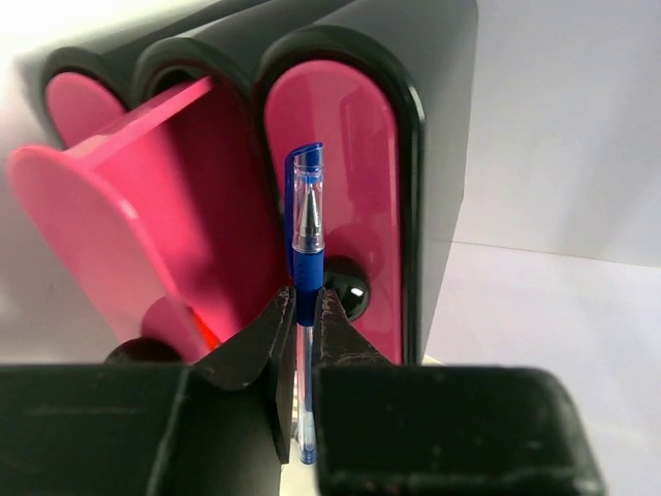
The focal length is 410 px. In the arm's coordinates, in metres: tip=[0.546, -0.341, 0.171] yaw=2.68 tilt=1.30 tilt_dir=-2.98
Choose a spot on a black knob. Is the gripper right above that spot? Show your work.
Black knob: at (345, 276)
Going straight down, the gripper lands at: (23, 257)
Offset right in the image ~ 0.024 m
Offset up in the image ~ 0.001 m
Image right, in the arm's axes = (cos(yaw), sin(yaw)) = (cos(2.68), sin(2.68)) = (-0.895, 0.445)
Image up, in the arm's axes = (-sin(yaw), cos(yaw)) = (-0.445, -0.895)
Move = offset right * image right + offset up * image up = 0.024 * (-0.895, 0.445) + 0.001 * (-0.445, -0.895) = (-0.022, 0.010) m
Target = tip + move = (0.546, -0.341) + (-0.022, 0.010) = (0.524, -0.331) m
Length of the move = sqrt((-0.022)**2 + 0.010**2) = 0.024 m
Lined up (within 0.02 m)? 0.024 >= 0.02, so no
